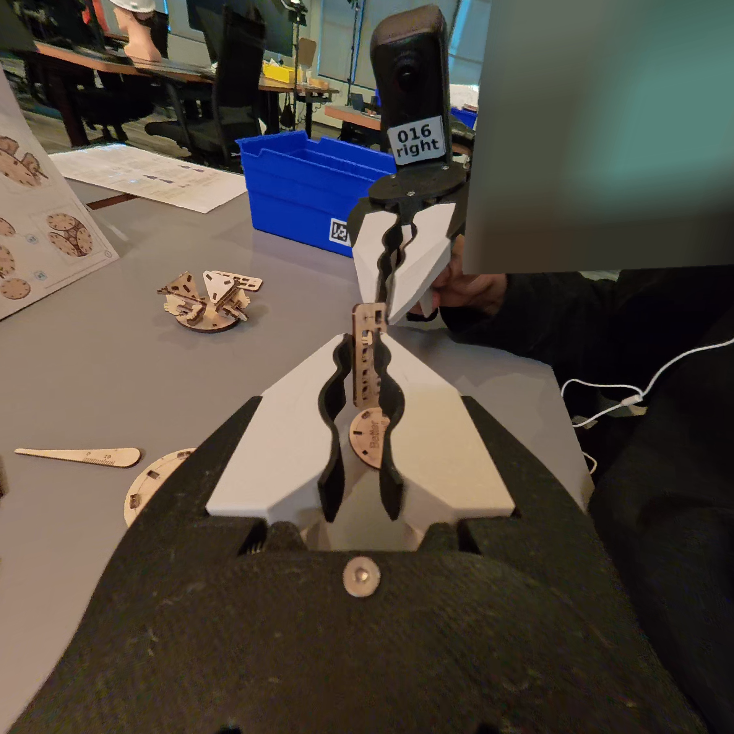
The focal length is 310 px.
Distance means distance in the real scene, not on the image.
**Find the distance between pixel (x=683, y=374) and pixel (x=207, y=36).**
394.3 cm

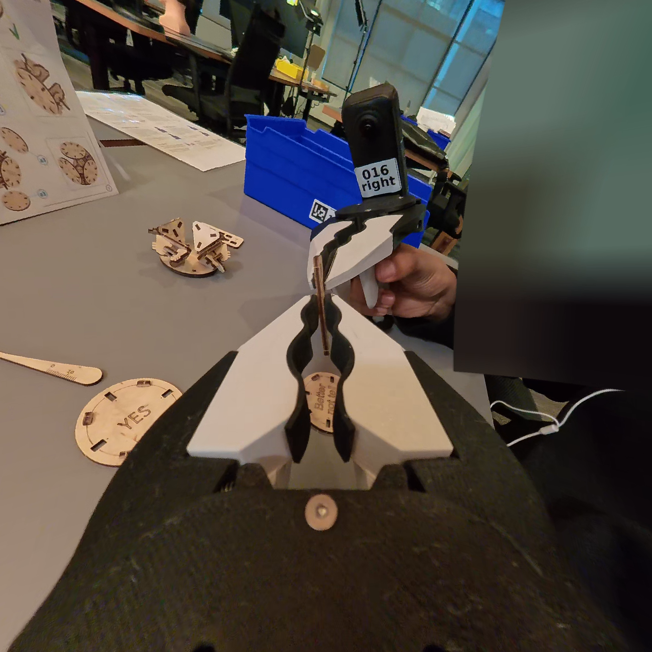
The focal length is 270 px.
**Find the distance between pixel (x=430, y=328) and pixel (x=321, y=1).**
739.5 cm

